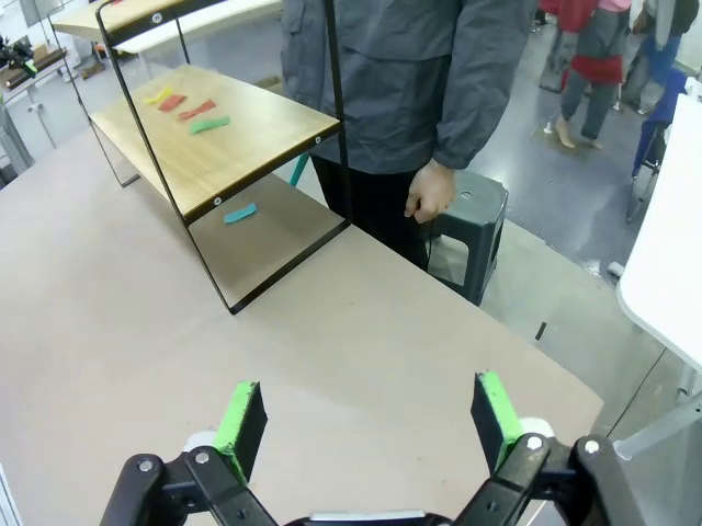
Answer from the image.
Which of these two is further from the camera: pixel (434, 509), the grey stool at (473, 236)? Answer in a sentence.
Answer:
Measured from the camera, the farther of pixel (434, 509) and the grey stool at (473, 236) is the grey stool at (473, 236).
How far is pixel (612, 157) from me, looking through this camera? Tell me briefly.
Answer:
Pixel (612, 157) is at a depth of 6.8 ft.
Between pixel (607, 48) and the grey stool at (473, 236), how far is it? Answer in a sentence.
Answer:
Measured point to point, the grey stool at (473, 236) and pixel (607, 48) are 5.0 ft apart.
Depth difference? pixel (634, 56) vs. pixel (607, 48). Answer in a sentence.
Answer:
The depth gap between pixel (607, 48) and the farther pixel (634, 56) is 1.7 ft.
In terms of depth, which comes first from the camera: pixel (576, 92) or pixel (382, 272)? Answer in a sentence.
Answer:
Out of pixel (576, 92) and pixel (382, 272), closest to the camera is pixel (382, 272).
